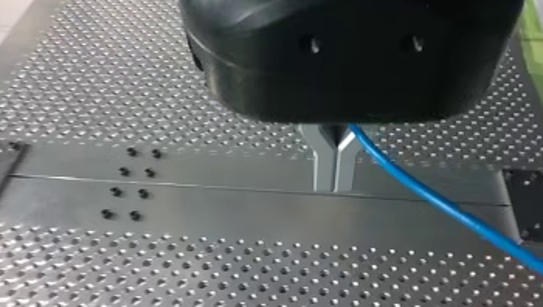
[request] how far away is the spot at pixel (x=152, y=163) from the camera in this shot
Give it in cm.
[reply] 57 cm.
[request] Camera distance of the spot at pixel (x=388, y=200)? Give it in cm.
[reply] 53 cm.
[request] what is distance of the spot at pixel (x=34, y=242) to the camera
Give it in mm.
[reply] 503 mm.
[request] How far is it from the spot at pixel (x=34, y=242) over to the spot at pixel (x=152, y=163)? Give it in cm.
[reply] 15 cm.
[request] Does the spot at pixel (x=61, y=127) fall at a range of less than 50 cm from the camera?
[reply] Nope.
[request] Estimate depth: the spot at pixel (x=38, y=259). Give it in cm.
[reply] 49 cm.
